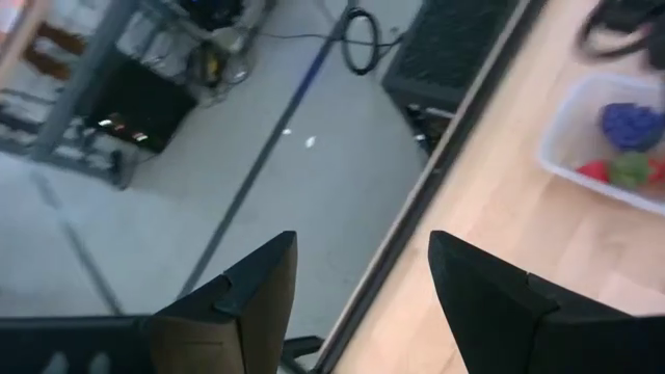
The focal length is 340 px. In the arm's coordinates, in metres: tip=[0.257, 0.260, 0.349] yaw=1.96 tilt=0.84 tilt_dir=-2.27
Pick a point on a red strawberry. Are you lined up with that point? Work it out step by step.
Red strawberry: pixel (594, 169)
Spot straight below the gripper: (482, 301)
Gap right in the image: about 0.137 m
Gap up in the image: about 0.130 m
Image right, in the arm's axes = (cos(yaw), sin(yaw)) = (cos(1.96), sin(1.96)) = (-0.379, 0.925)
Image up, in the arm's axes = (-sin(yaw), cos(yaw)) = (-0.925, -0.379)
Move = gap right * image right + gap up * image up = 0.137 * (-0.379, 0.925) + 0.130 * (-0.925, -0.379) = (-0.172, 0.077) m
New position = tip + move = (0.257, 0.260) + (-0.172, 0.077) = (0.085, 0.337) m
Length of the move = sqrt((-0.172)^2 + 0.077^2) = 0.188 m
Lined up (within 0.02 m)? 0.188 >= 0.02, so no
